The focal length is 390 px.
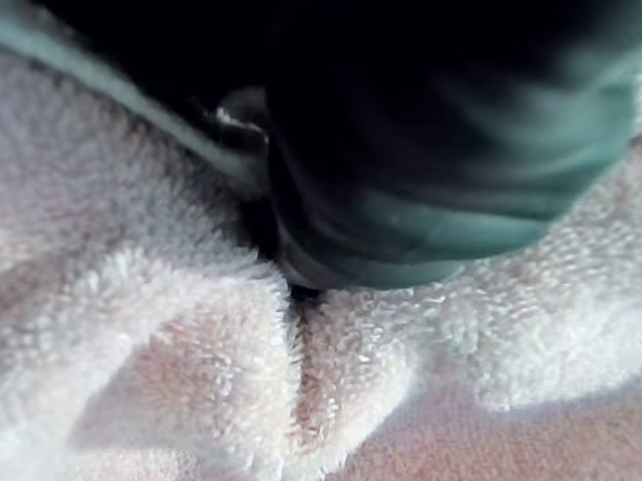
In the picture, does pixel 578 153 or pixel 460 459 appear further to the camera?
pixel 460 459

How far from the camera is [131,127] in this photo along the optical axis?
71 millimetres

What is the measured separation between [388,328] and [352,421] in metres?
0.022

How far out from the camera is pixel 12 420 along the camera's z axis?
69 millimetres

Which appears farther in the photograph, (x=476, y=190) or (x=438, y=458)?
(x=438, y=458)

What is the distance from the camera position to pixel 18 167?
0.208 feet

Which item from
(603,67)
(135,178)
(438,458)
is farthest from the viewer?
(438,458)

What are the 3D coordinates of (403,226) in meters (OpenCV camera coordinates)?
(0.014, -0.002, 0.069)

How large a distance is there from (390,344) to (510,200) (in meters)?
0.033

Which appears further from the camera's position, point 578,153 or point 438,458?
point 438,458

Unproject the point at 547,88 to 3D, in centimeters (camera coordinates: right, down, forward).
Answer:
(2.7, -1.8, 5.1)

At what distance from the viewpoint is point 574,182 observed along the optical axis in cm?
7.0

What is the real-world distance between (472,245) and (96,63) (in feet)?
0.237

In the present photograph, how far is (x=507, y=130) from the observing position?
5.5 centimetres

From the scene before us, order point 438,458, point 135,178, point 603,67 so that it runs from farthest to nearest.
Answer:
point 438,458 → point 135,178 → point 603,67

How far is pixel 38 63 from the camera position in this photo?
63 millimetres

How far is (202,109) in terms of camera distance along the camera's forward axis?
0.078 m

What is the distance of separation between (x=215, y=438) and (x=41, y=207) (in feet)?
0.169

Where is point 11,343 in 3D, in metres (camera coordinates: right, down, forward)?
(-0.055, 0.018, 0.066)

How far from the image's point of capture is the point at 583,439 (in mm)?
109

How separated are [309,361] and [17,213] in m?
0.058

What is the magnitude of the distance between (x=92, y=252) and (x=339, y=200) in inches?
1.80

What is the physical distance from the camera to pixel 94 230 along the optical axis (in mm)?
70
